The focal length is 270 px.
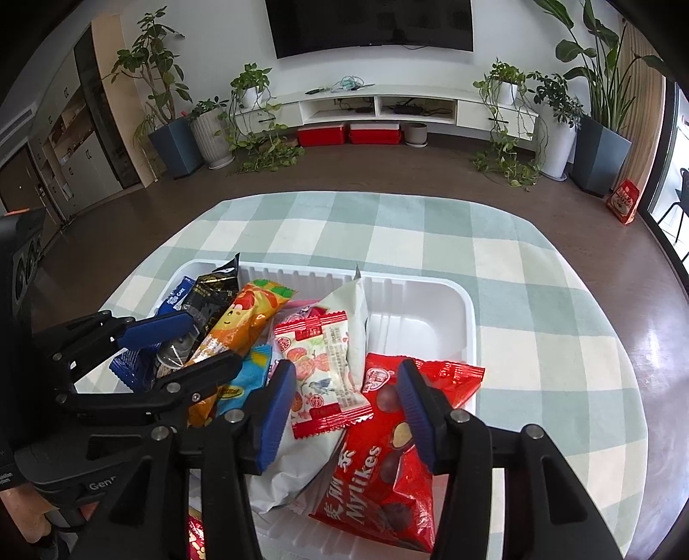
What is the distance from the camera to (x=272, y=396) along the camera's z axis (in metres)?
0.088

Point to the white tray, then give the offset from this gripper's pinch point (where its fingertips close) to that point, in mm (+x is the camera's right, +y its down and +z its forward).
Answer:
(467,310), offset (83, -28, 40)

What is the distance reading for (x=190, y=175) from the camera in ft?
5.857

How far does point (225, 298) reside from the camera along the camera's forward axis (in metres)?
0.190

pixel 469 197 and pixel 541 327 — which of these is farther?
pixel 469 197

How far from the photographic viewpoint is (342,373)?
0.445 feet

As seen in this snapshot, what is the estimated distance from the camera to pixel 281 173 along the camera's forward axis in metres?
1.483

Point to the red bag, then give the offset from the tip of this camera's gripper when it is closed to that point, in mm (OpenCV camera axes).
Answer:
(388, 465), offset (18, 40, -27)

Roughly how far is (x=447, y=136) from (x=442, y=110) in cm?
26.9

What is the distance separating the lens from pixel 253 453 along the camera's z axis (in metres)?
0.063

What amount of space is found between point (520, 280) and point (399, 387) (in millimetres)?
183

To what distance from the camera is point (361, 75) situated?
136.9 cm

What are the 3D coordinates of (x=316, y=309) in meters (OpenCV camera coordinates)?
(-0.018, 0.007, 0.166)

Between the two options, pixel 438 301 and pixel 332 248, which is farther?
pixel 332 248

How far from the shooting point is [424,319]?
20.0 cm

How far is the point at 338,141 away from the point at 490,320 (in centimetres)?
186.8

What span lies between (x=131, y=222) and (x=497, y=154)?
277.3 cm

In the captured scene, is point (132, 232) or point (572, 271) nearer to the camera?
point (572, 271)

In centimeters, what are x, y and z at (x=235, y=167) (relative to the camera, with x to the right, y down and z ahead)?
(-83.0, -98.8, 167.7)
